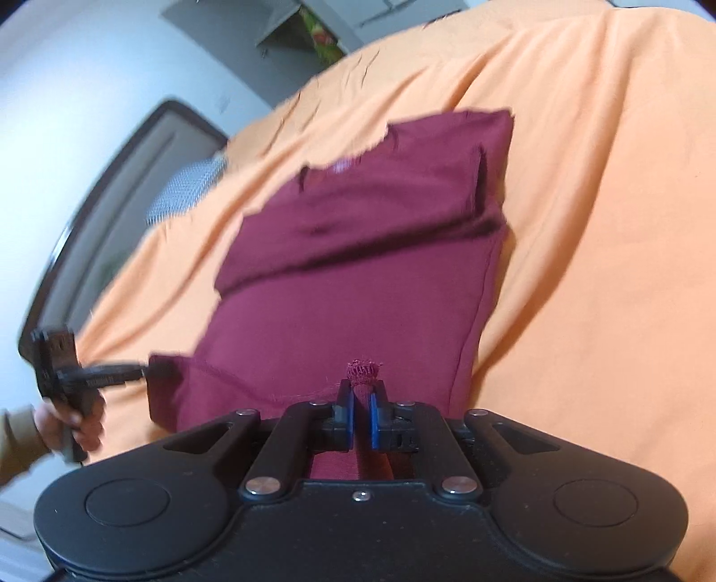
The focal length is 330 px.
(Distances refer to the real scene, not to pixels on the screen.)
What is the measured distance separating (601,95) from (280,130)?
4.295 feet

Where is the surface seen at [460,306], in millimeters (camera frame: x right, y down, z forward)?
(67, -1, 231)

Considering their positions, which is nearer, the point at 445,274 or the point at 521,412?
the point at 521,412

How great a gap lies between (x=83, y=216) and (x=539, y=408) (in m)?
2.014

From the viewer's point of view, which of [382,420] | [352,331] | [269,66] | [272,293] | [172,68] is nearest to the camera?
[382,420]

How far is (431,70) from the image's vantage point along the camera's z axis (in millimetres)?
415

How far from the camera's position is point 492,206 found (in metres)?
0.240

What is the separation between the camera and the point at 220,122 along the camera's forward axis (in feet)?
6.716

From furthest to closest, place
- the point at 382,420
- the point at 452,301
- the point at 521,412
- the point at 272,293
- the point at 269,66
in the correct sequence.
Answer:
the point at 269,66 > the point at 272,293 > the point at 452,301 > the point at 521,412 > the point at 382,420

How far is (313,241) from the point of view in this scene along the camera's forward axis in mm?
392

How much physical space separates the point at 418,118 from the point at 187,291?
54.5cm

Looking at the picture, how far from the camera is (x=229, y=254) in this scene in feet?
1.742

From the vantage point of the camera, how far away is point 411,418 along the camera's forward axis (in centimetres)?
9.3

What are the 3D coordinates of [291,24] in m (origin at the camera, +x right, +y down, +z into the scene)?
(-0.659, -2.514, 2.114)

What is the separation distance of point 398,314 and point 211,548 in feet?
0.757

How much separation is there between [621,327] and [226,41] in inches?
123.11

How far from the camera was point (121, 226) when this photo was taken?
55.61 inches

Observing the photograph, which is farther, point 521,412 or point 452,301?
point 452,301

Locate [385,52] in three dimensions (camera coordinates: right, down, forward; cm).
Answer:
(7.8, -97.1, 99.7)

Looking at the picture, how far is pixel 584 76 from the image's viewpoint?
0.230m

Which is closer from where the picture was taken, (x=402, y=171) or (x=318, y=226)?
(x=402, y=171)

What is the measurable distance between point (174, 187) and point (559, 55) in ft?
5.831

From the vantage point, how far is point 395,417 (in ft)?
0.322
